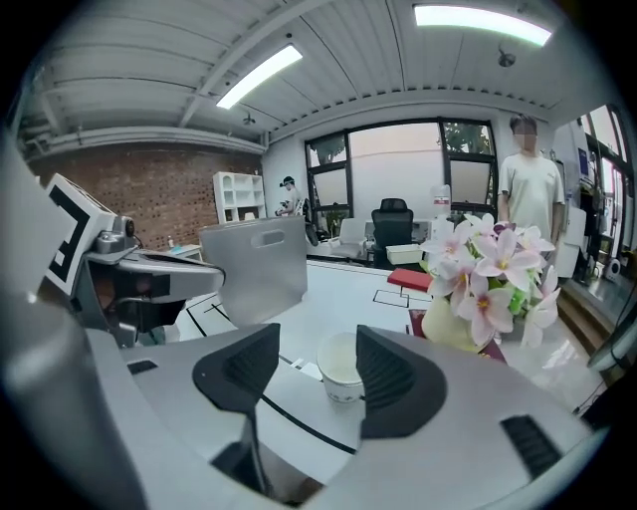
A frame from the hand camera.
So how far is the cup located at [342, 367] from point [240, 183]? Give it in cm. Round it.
327 cm.
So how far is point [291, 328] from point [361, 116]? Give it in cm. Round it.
304 cm.
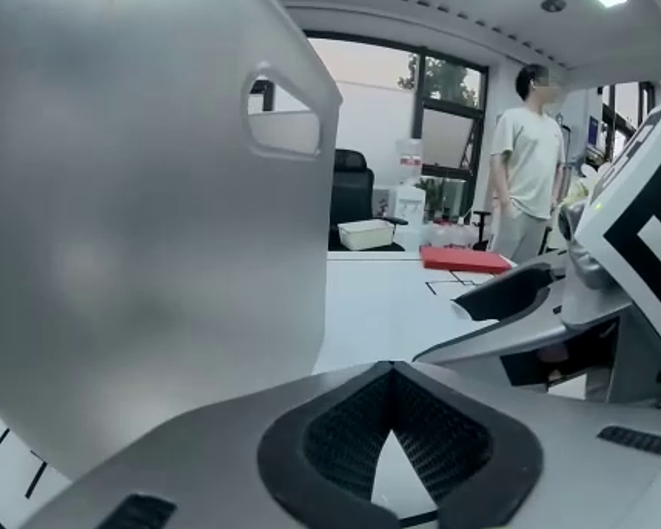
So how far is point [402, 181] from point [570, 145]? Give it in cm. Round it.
235 cm.
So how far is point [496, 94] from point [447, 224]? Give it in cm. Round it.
180 cm.
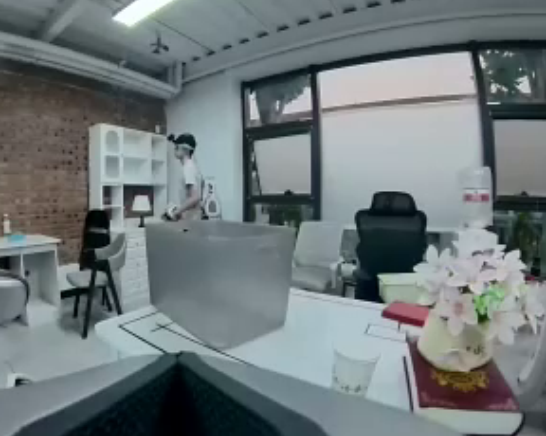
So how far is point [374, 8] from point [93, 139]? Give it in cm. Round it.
314 cm.
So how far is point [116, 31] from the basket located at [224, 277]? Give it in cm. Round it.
313 cm.
